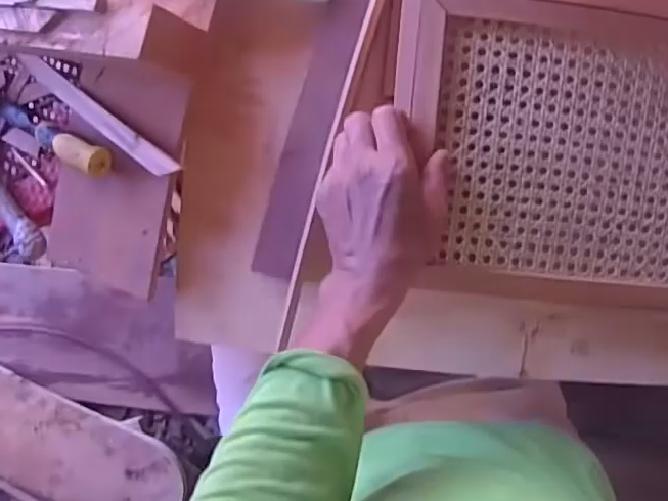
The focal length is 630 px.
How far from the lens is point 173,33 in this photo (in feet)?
1.942

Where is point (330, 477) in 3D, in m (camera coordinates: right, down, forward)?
(-0.005, 0.155, 0.411)

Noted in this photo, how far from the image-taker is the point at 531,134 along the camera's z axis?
524 mm

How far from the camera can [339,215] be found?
48.4 cm

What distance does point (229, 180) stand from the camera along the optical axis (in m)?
0.627

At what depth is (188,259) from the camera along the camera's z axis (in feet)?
2.140

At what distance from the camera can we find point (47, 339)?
1321mm

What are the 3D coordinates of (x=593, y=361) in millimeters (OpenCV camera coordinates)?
(260, 114, 592)

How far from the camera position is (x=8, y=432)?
1.334 meters

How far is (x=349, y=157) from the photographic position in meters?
0.494

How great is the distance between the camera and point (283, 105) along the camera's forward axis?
2.006 ft
